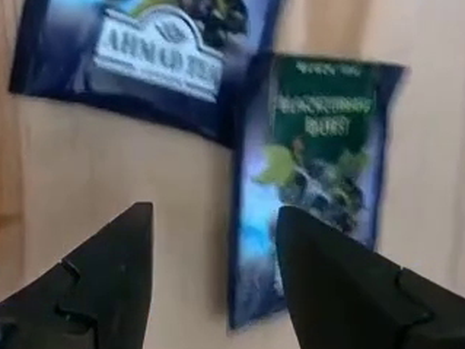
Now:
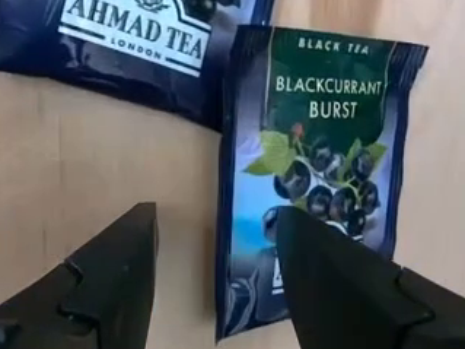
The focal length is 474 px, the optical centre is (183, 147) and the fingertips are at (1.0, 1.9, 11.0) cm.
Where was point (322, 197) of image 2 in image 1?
[317, 202]
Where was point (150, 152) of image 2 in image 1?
[170, 169]
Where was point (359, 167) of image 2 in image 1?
[348, 174]
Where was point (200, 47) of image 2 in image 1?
[215, 73]
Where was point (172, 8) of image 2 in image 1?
[191, 39]
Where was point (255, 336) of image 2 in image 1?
[260, 329]
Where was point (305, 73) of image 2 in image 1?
[304, 94]
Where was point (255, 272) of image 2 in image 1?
[261, 272]
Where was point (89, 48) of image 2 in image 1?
[121, 77]
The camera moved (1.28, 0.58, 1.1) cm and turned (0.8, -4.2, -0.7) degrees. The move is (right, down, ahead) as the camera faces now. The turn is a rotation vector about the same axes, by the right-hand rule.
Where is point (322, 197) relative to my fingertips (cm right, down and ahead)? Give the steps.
Same point in image 1: (317, 202)
Lens distortion: small
Without the rotation = (317, 202) rotated by (-0.8, 4.2, 0.7) degrees = (355, 212)
Shift in x = 355 - 322 = 33 px
Pixels from centre = 355 - 183 = 172 px
Depth = (focal length * move right - pixels from centre * move ahead) / shift = (474 * 1.28 - 172 * 1.1) / 33 = (606.72 - 189.2) / 33 = 417.52 / 33 = 12.7 cm
Right of the camera = (x - centre x) * depth / focal length = (322 - 183) * 12.7 / 474 = 3.7 cm
Down from the camera = (y - centre y) * depth / focal length = (197 - 147) * 12.7 / 474 = 1.3 cm
From the fingertips = (right, down, depth) - fingertips = (3.7, 1.3, 12.7) - (1.0, 1.9, 11.0) = (2.7, -0.6, 1.7) cm
Between the fingers? no
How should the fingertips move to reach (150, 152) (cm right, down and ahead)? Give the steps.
Same point in image 1: (170, 169)
Lens distortion: small
Without the rotation = (170, 169) rotated by (-0.8, 4.2, 0.7) degrees = (204, 176)
Shift in x = 204 - 150 = 54 px
Pixels from centre = 204 - 183 = 21 px
Depth = (focal length * move right - pixels from centre * move ahead) / shift = (474 * 1.28 - 21 * 1.1) / 54 = (606.72 - 23.1) / 54 = 583.62 / 54 = 10.8 cm
Right of the camera = (x - centre x) * depth / focal length = (150 - 183) * 10.8 / 474 = -0.8 cm
Down from the camera = (y - centre y) * depth / focal length = (152 - 147) * 10.8 / 474 = 0.1 cm
From the fingertips = (right, down, depth) - fingertips = (-0.8, 0.1, 10.8) - (1.0, 1.9, 11.0) = (-1.8, -1.8, -0.2) cm
Between the fingers? maybe
